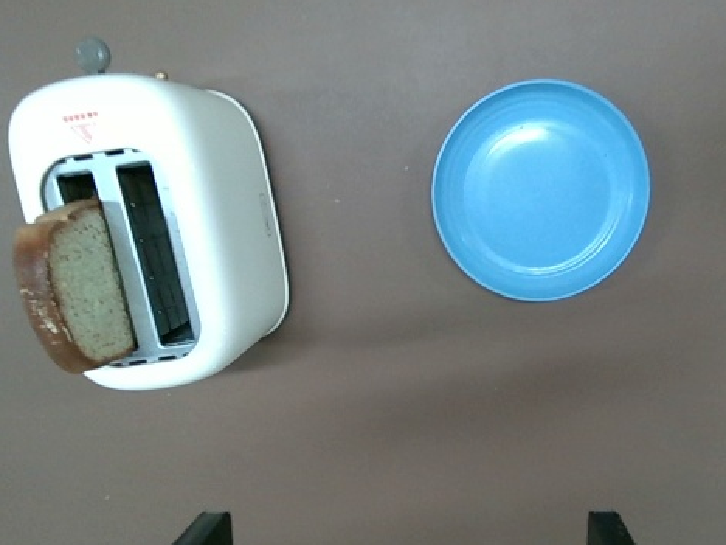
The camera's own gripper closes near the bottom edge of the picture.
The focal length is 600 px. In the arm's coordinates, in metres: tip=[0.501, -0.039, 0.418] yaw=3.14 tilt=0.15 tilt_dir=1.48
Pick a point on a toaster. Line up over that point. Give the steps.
Toaster: at (168, 151)
Spot straight below the gripper: (445, 254)
Gap right in the picture ~ -0.182 m
Gap up in the picture ~ 0.102 m
Picture right, in the arm's axes = (cos(yaw), sin(yaw)) = (cos(3.14), sin(3.14)) = (-1.000, 0.002)
Picture up, in the arm's axes = (-sin(yaw), cos(yaw)) = (-0.002, -1.000)
Move = gap right * picture right + gap up * picture up = -0.182 * (-1.000, 0.002) + 0.102 * (-0.002, -1.000) = (0.182, -0.102) m
Target = tip + move = (0.501, -0.039) + (0.182, -0.102) = (0.683, -0.141) m
Distance to move = sqrt(0.182**2 + (-0.102)**2) = 0.209 m
Lined up to begin with (within 0.02 m)? 0.209 >= 0.02, so no
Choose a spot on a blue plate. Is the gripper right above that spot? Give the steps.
Blue plate: at (540, 182)
Spot straight below the gripper: (445, 254)
Gap right in the picture ~ 0.091 m
Gap up in the picture ~ 0.067 m
Picture right, in the arm's axes = (cos(yaw), sin(yaw)) = (cos(3.14), sin(3.14)) = (-1.000, 0.002)
Picture up, in the arm's axes = (-sin(yaw), cos(yaw)) = (-0.002, -1.000)
Move = gap right * picture right + gap up * picture up = 0.091 * (-1.000, 0.002) + 0.067 * (-0.002, -1.000) = (-0.091, -0.067) m
Target = tip + move = (0.501, -0.039) + (-0.091, -0.067) = (0.410, -0.106) m
Distance to move = sqrt((-0.091)**2 + (-0.067)**2) = 0.113 m
Lined up (within 0.02 m)? 0.113 >= 0.02, so no
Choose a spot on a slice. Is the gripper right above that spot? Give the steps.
Slice: at (67, 274)
Spot straight below the gripper: (445, 254)
Gap right in the picture ~ -0.230 m
Gap up in the picture ~ 0.030 m (measured parallel to the ground, though from here the point appears below the landing spot)
Picture right, in the arm's axes = (cos(yaw), sin(yaw)) = (cos(3.14), sin(3.14)) = (-1.000, 0.002)
Picture up, in the arm's axes = (-sin(yaw), cos(yaw)) = (-0.002, -1.000)
Move = gap right * picture right + gap up * picture up = -0.230 * (-1.000, 0.002) + 0.030 * (-0.002, -1.000) = (0.230, -0.030) m
Target = tip + move = (0.501, -0.039) + (0.230, -0.030) = (0.731, -0.069) m
Distance to move = sqrt(0.230**2 + (-0.030)**2) = 0.232 m
Lined up (within 0.02 m)? 0.232 >= 0.02, so no
